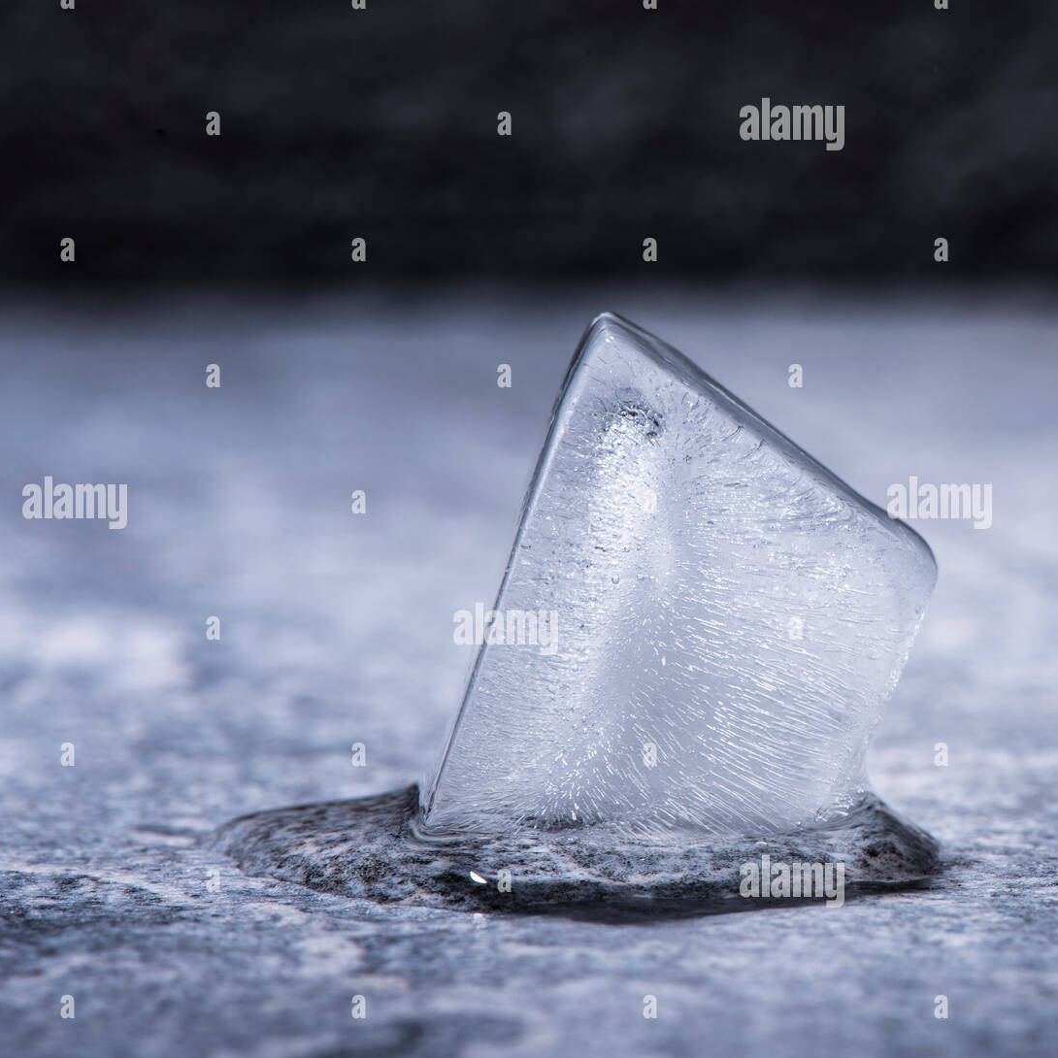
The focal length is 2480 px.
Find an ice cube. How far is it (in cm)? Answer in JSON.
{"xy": [679, 622], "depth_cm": 15.1}
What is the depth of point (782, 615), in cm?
15.2
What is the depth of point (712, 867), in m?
0.151
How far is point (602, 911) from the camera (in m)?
0.146
